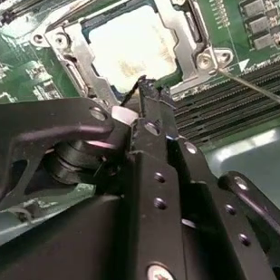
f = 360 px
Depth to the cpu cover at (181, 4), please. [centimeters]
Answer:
19.2 centimeters
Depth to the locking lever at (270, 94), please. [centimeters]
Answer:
22.6 centimeters
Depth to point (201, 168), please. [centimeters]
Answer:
11.6 centimeters
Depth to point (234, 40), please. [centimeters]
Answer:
20.7 centimeters
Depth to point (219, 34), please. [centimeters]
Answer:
20.5 centimeters
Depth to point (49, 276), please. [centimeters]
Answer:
6.1 centimeters
